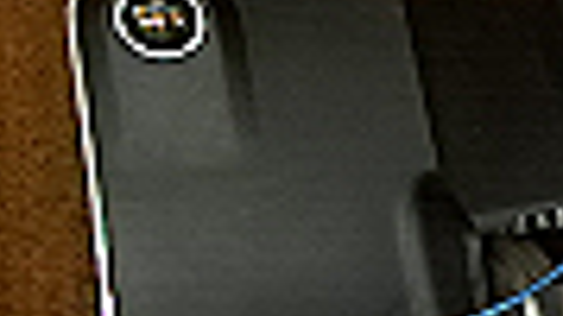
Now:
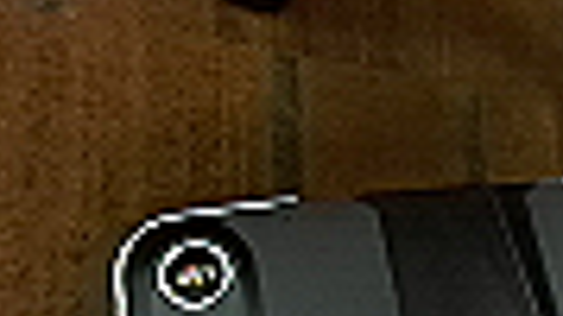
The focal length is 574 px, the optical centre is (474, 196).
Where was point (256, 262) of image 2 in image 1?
[242, 19]
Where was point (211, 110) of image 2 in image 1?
out of view
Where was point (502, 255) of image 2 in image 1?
[561, 46]
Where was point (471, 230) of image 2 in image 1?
[522, 14]
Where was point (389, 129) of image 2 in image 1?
out of view
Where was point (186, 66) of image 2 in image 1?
out of view
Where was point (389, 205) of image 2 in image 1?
out of view
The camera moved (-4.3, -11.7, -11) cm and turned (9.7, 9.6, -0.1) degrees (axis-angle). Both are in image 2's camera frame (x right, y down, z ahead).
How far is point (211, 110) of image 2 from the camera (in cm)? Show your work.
In image 1: out of view, so can't triangulate
Depth ~ 77.1 cm
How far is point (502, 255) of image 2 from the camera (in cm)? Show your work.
In image 1: (561, 46)
Lens distortion: small
Without the rotation = (561, 46) rotated by (-9.7, -9.6, 0.1) degrees = (463, 148)
Shift in y = 148 - 255 = -107 px
Pixels from centre = 148 - 196 = -48 px
Depth = (focal length * move down - pixels from centre * move ahead) / shift = (574 * (-11.7) - (-48) * (-11)) / (-107) = (-6715.8 - 528) / (-107) = -7243.8 / (-107) = 67.7 cm
